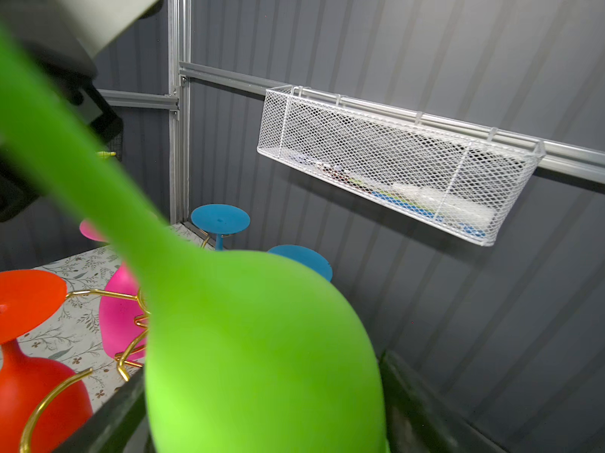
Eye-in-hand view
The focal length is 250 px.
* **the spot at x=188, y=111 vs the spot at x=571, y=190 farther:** spot at x=188, y=111
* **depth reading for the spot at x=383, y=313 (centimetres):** 57.2
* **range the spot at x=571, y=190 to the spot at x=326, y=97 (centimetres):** 37.9
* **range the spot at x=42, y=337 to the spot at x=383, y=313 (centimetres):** 66.9
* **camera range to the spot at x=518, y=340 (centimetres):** 45.0
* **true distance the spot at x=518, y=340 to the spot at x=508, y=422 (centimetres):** 15.6
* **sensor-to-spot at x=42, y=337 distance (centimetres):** 42.8
